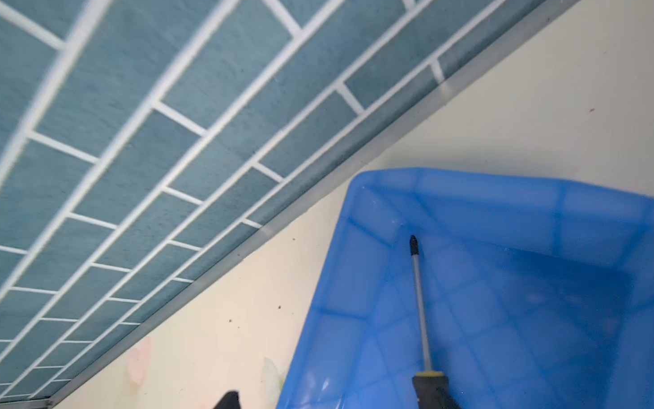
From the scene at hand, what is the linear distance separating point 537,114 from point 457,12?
0.082 metres

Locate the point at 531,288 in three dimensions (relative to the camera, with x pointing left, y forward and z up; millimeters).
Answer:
(-106, 155, -41)

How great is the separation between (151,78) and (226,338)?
212 mm

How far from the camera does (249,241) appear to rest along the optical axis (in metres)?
0.320

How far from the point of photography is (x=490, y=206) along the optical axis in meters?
0.129

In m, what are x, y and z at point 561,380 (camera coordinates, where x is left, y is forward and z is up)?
(-0.107, 0.135, -0.075)

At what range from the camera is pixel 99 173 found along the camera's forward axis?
0.714ft

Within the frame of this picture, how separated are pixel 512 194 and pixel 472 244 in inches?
2.44

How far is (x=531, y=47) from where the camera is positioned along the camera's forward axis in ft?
0.661

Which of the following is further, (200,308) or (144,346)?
(144,346)

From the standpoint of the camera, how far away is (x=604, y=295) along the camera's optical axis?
13.6 cm

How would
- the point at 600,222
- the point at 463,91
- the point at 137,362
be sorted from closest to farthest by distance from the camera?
the point at 600,222 → the point at 463,91 → the point at 137,362

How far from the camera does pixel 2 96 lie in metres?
0.166

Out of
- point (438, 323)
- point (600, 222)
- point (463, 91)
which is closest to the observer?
point (600, 222)

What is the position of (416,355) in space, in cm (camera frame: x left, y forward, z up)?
(-5.2, 17.3, -8.3)

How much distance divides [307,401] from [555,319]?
130mm

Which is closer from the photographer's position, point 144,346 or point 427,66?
point 427,66

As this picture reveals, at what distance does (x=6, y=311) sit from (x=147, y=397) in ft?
0.548

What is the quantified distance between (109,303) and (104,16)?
0.304 meters

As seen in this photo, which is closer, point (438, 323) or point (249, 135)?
point (438, 323)

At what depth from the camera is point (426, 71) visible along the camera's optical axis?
0.236 meters

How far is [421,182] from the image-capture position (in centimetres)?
14.6

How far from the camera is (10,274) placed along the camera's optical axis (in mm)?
268
